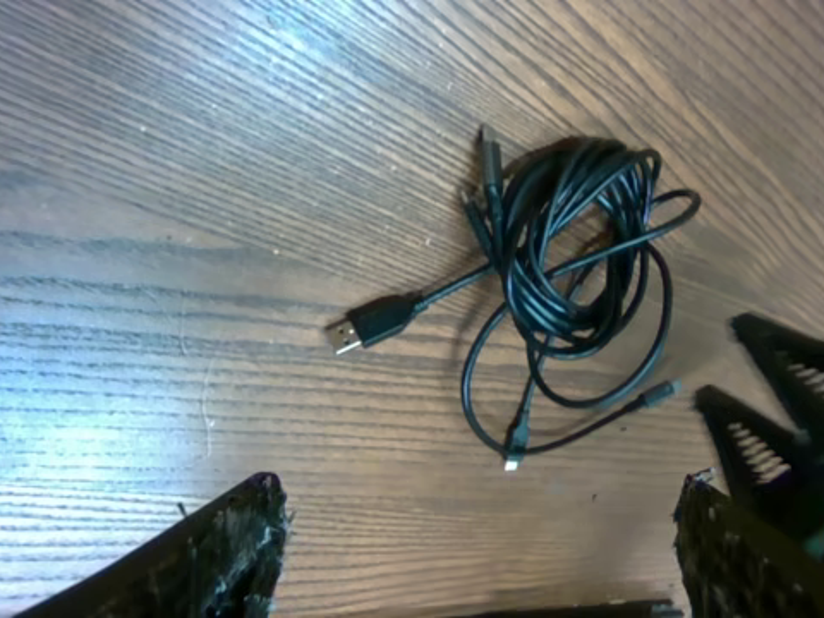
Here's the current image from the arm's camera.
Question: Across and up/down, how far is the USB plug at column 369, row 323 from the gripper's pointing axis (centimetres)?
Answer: 5.6 to the left and 4.9 down

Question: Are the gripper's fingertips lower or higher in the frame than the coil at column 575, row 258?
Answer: Lower.

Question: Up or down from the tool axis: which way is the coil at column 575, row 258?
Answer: down

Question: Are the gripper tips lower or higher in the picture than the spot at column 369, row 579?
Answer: Higher.

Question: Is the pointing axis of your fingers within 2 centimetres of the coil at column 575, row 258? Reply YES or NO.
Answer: NO.

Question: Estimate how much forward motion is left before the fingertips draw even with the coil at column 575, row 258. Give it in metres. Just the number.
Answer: 0.211

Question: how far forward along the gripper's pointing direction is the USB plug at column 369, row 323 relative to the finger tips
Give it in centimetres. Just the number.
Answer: 16.1

